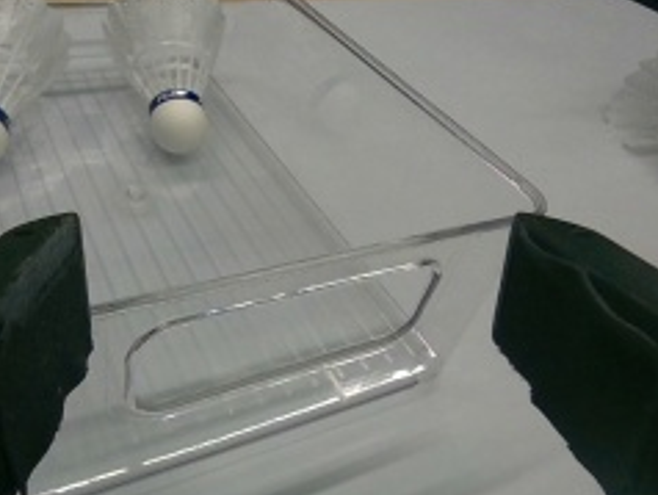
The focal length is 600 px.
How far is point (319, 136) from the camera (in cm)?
27.5
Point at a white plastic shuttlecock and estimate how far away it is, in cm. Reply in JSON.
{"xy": [164, 23], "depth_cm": 28.2}
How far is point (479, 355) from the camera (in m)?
0.227
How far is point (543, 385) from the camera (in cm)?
9.3
